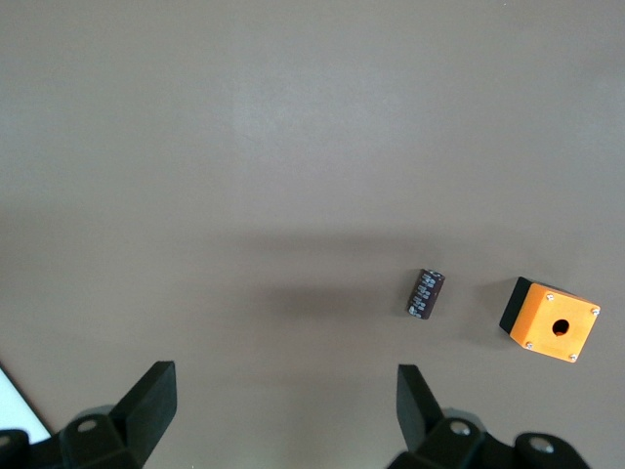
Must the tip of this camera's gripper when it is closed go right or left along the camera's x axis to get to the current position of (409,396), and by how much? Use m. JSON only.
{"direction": "right", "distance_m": 0.043}

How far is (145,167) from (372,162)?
11.51 inches

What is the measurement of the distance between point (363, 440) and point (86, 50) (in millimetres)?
646

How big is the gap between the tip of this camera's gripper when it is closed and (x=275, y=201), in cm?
34.7

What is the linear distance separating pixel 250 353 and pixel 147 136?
322 mm

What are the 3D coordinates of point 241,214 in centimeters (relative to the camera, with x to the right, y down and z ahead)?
(-9.6, -2.8, 49.7)

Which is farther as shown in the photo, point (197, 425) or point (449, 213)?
point (197, 425)

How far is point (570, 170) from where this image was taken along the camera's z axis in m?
0.480

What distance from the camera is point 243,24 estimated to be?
0.455m

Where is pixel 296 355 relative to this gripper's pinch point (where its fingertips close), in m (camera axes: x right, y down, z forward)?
(-0.015, 0.108, 0.368)

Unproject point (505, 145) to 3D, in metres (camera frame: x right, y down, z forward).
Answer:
(0.241, -0.115, 0.475)

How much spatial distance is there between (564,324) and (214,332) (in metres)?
0.454

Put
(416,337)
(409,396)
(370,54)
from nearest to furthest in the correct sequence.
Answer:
(409,396)
(370,54)
(416,337)

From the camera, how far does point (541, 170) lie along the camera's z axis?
1.576 ft

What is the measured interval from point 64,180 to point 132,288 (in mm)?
167

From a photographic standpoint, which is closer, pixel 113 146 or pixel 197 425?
pixel 113 146

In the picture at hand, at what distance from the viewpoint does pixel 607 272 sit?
50.4 cm

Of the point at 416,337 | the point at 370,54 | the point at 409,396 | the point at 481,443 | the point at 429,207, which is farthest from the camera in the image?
the point at 416,337

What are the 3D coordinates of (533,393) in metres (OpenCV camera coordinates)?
(0.315, 0.226, 0.538)

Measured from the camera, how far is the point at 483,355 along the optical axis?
52.8 cm

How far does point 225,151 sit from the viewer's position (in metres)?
0.482

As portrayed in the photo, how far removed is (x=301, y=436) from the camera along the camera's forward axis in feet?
1.825

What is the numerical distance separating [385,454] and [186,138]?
532 millimetres

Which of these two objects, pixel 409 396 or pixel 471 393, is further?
pixel 471 393

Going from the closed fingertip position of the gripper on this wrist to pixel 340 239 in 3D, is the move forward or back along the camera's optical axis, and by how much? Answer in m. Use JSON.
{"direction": "forward", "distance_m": 0.337}

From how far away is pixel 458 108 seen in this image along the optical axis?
1.537 feet

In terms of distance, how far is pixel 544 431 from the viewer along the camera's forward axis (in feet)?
1.801
